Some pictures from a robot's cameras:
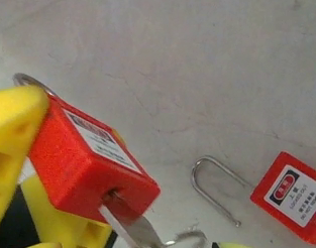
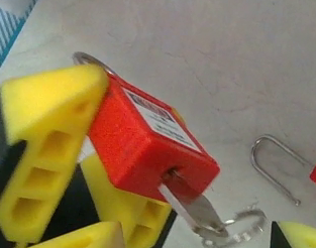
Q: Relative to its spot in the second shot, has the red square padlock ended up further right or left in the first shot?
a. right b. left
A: b
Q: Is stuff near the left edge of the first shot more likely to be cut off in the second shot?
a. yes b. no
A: b
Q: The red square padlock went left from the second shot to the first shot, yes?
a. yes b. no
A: a
